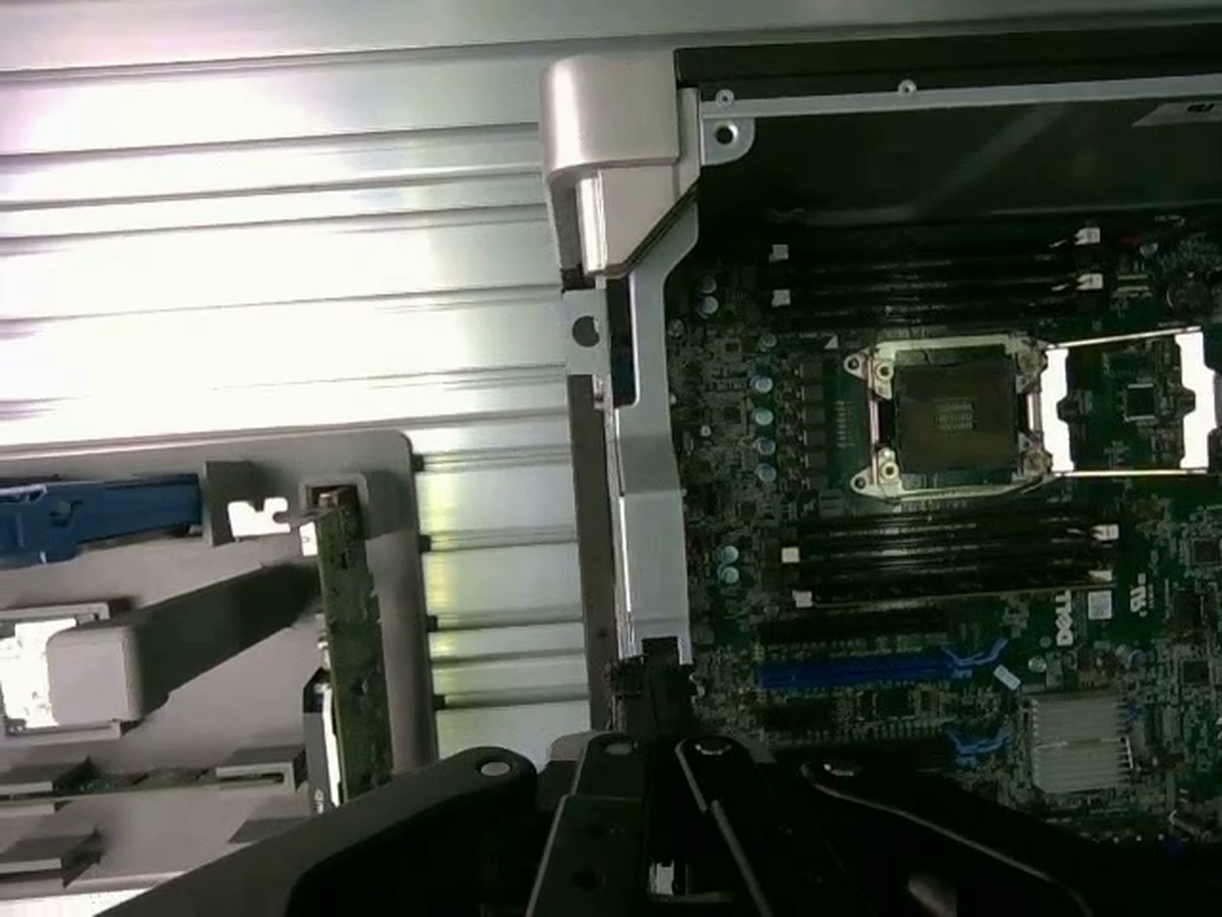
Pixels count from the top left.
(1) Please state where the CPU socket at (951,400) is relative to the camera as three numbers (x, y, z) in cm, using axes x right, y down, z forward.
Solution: (16.2, -3.2, 35.3)
